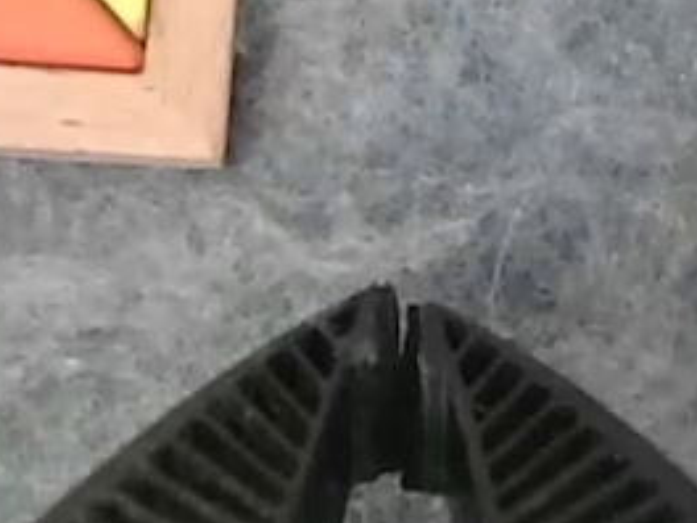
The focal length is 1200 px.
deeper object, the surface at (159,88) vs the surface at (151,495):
surface at (159,88)
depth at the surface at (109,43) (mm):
136
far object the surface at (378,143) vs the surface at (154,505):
surface at (378,143)
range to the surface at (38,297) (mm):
139
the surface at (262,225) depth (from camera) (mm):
141
